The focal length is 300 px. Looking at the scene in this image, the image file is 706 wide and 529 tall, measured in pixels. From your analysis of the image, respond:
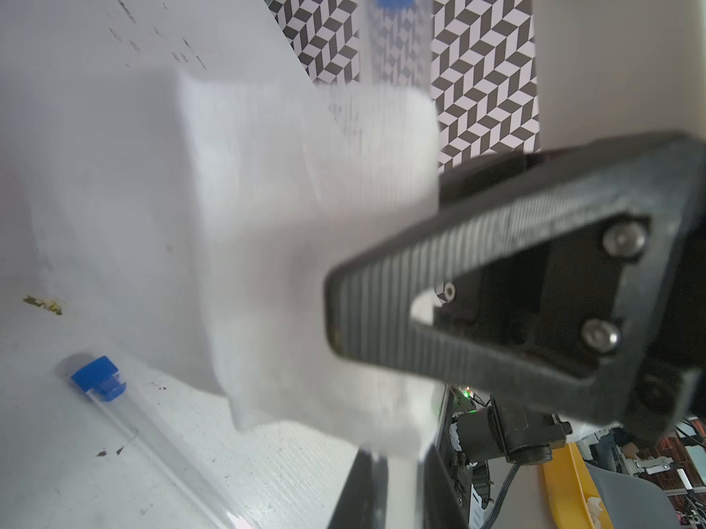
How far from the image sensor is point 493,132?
20.64 inches

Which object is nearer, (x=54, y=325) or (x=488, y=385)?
(x=488, y=385)

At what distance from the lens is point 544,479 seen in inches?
22.13

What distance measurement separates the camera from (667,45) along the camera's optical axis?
70 millimetres

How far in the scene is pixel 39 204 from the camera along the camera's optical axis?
0.19m

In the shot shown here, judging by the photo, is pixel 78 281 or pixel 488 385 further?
pixel 78 281

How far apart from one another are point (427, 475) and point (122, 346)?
0.622 feet

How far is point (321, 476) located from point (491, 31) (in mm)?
623

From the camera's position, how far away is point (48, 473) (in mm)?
143

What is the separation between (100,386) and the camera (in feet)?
0.54

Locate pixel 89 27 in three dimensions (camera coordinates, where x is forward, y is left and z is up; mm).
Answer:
(266, 205, 173)

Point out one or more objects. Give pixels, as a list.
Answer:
- white tissue (256,229)

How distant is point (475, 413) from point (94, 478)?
1.268 ft

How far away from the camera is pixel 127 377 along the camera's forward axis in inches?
7.01

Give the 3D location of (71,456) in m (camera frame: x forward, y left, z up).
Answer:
(0.150, 0.133, -0.086)

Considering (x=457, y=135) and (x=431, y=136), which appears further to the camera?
(x=457, y=135)

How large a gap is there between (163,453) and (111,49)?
0.30m

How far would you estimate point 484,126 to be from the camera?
528 millimetres
